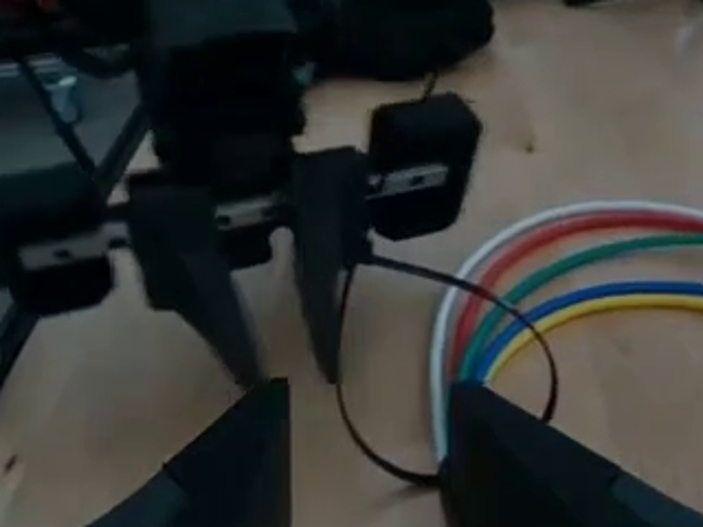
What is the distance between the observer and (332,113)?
0.473 m

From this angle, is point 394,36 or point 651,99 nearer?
point 651,99

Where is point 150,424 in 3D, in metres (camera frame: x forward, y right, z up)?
(0.280, -0.081, -0.065)

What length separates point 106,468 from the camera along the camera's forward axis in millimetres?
265

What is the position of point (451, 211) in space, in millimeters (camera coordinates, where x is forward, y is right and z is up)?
(305, 41, 21)

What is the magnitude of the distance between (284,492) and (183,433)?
19.8 cm

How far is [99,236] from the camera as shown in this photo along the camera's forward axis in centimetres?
25.2

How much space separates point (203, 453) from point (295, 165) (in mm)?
202

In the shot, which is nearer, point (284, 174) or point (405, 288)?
point (284, 174)

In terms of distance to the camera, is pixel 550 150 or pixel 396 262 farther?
pixel 550 150

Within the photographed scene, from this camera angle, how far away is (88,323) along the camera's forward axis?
33.3cm

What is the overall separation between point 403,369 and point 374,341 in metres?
0.020

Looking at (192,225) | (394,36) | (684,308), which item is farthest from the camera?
(394,36)

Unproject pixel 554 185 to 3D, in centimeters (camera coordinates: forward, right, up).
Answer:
(37.9, 10.4, 4.0)

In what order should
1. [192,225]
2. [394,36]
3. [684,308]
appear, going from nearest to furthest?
[192,225] → [684,308] → [394,36]

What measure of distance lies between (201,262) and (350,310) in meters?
0.098

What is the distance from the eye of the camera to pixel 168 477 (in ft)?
0.231

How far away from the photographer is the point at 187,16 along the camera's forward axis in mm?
234

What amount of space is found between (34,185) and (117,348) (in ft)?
0.326

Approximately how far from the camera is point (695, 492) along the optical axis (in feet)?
0.796

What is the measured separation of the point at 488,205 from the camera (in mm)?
372

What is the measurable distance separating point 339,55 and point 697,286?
0.296 meters

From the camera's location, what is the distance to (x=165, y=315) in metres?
0.333
